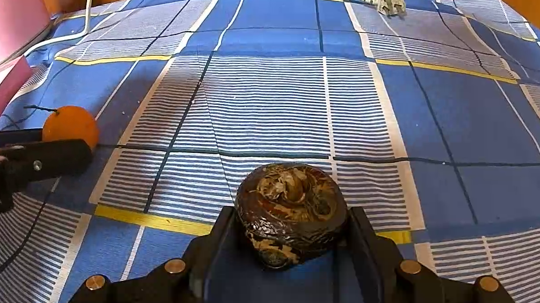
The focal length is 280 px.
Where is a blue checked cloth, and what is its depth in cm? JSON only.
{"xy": [477, 145], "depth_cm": 15.8}
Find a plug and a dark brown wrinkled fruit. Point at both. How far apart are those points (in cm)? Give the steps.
Plug: pixel (391, 5), depth ≈ 29.3 cm
Dark brown wrinkled fruit: pixel (291, 208), depth ≈ 10.3 cm
Difference in the image plane ≈ 22.5 cm
Depth difference = 29.3 - 10.3 = 19.0 cm
Distance = sqrt(difference in the image plane^2 + depth difference^2) = sqrt(22.5^2 + 19.0^2) = 29.4 cm
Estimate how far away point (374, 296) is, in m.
0.070
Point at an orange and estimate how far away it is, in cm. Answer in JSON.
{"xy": [68, 123], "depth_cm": 12.3}
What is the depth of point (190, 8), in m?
0.306
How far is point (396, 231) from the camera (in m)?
0.119
